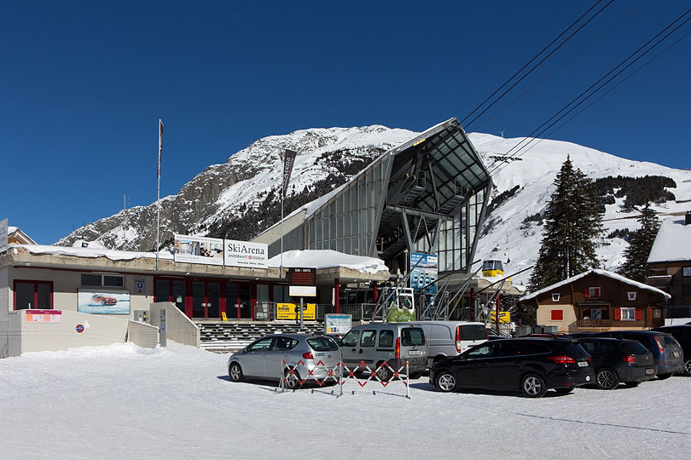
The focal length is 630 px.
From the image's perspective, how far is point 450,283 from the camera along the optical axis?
53.7m

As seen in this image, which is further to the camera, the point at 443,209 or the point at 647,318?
the point at 443,209

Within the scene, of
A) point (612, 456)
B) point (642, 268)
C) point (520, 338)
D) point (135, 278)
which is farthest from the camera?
point (642, 268)

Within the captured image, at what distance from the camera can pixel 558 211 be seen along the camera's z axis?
180 ft

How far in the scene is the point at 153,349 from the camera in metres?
28.3

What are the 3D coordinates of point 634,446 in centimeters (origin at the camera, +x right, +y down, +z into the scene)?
(412, 310, 895)

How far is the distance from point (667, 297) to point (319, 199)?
29761 millimetres

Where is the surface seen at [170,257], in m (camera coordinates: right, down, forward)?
(-9.71, 1.54, 34.69)

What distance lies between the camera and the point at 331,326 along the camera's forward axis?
102 feet

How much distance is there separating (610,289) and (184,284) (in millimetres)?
26136

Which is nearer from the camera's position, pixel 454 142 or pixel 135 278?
pixel 135 278

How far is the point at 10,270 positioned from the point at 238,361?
703 inches

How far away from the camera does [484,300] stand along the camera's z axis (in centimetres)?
5769

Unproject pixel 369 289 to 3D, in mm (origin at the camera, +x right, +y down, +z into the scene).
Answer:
(1769, 4313, 45562)

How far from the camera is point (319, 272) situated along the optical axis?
127ft

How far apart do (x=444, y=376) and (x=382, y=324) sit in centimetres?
333

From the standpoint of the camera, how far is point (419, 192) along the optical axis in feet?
169

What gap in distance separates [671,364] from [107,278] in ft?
88.9

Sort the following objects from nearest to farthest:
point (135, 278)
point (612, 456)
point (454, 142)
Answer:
point (612, 456) → point (135, 278) → point (454, 142)

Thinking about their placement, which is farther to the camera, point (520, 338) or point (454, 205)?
point (454, 205)

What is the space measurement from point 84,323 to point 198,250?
820cm

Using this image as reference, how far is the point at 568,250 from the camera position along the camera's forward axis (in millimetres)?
53781

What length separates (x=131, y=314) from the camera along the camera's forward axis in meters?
33.8
